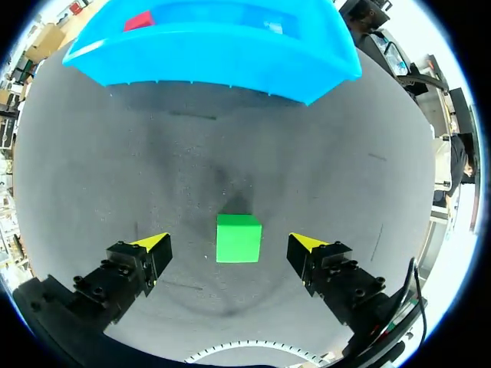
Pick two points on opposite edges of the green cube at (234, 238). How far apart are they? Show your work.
True size: about 2.8 cm
Opposite edges: (216, 238), (261, 238)
Size in pixels = 261 - 216 = 45 px
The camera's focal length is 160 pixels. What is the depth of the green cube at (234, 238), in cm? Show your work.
Distance = focal length * true size / size in pixels = 160 * 2.8 / 45 = 10.0 cm
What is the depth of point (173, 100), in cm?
11.6
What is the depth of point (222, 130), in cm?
12.1
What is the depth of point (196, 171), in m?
0.121
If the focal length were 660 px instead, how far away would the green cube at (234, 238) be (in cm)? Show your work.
Distance = focal length * true size / size in pixels = 660 * 2.8 / 45 = 41.1 cm
